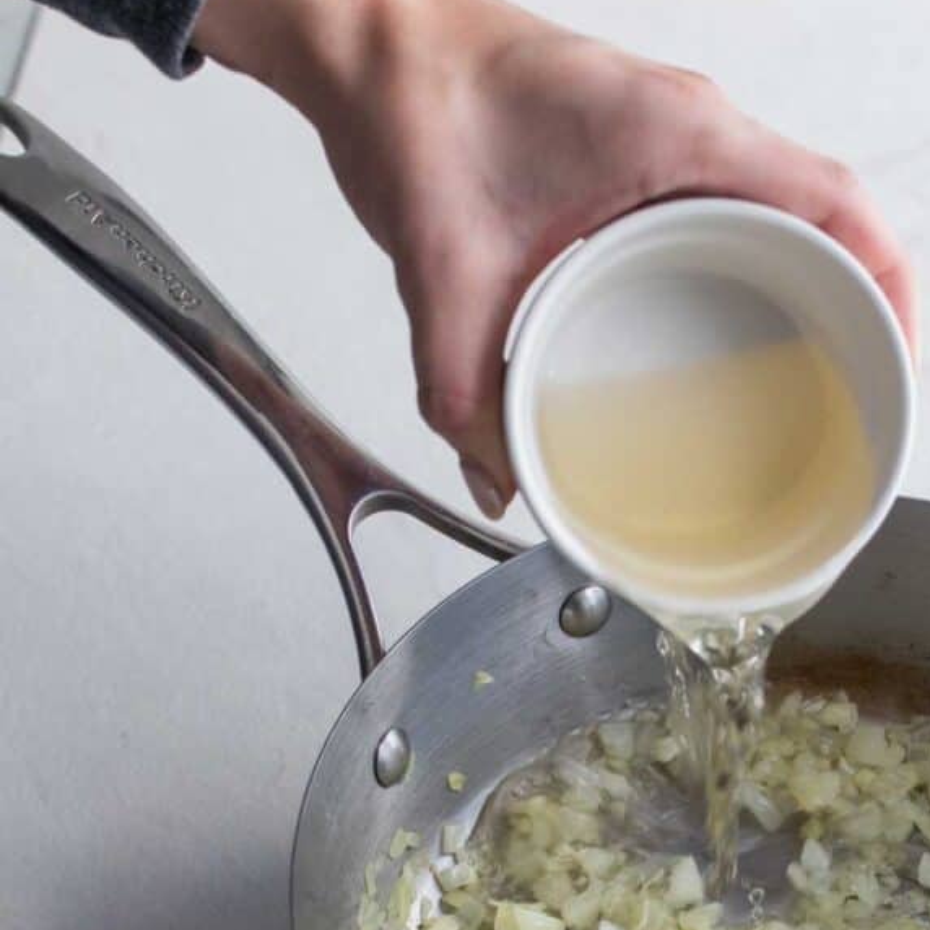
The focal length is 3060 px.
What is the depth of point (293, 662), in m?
0.786
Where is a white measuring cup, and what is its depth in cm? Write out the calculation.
Location: (691, 322)
Endpoints: (605, 230), (844, 564)
Apparent size = √((844 - 605)² + (564 - 230)²) = 411 px
Actual size ≈ 8.5 cm
Depth = focal length · actual size / apparent size = 3060 · 8.5 / 411 = 63.3 cm
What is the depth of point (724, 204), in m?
0.619
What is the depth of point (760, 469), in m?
0.641
